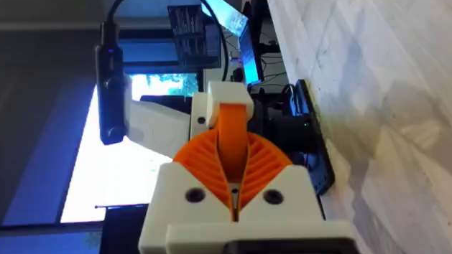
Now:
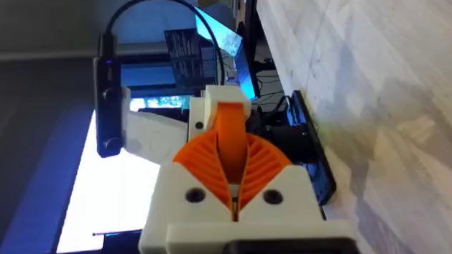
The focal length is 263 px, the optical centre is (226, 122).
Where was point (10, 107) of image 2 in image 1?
[11, 80]
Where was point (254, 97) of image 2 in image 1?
[257, 81]
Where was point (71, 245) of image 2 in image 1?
[74, 215]
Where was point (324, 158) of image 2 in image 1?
[324, 150]
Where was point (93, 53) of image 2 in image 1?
[93, 26]
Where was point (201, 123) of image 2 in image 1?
[203, 119]
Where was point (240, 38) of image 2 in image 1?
[245, 18]
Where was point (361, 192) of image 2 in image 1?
[359, 188]
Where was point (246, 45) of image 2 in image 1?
[252, 26]
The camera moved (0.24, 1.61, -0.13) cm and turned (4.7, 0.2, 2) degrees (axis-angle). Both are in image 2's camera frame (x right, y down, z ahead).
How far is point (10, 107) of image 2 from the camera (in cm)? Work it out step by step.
Match in image 1: (11, 80)
Lens distortion: small
With the camera's turn undone = (11, 80) rotated by (-4.7, -0.2, -2) degrees = (10, 109)
Disparity in y = 109 - 107 = 2 px, too small to triangulate
Estimated depth: about 262.8 cm
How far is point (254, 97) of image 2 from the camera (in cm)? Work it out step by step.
Match in image 1: (257, 81)
Lens distortion: small
With the camera's turn undone = (257, 81) rotated by (-4.7, -0.2, -2) degrees = (255, 102)
Disparity in y = 102 - 97 = 5 px, too small to triangulate
Estimated depth: about 94.7 cm
